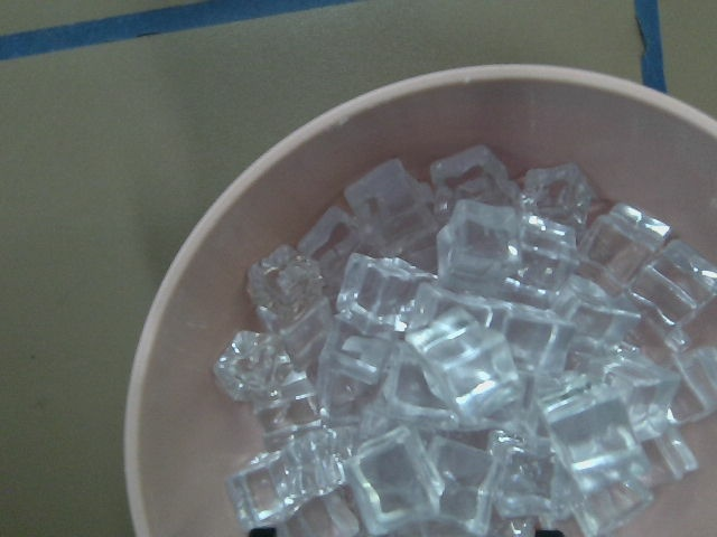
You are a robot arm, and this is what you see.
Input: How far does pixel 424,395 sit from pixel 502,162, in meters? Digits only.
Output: 0.084
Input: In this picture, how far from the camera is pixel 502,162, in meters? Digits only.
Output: 0.179
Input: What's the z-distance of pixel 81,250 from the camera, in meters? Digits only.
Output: 0.227
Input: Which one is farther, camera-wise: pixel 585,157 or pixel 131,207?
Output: pixel 131,207
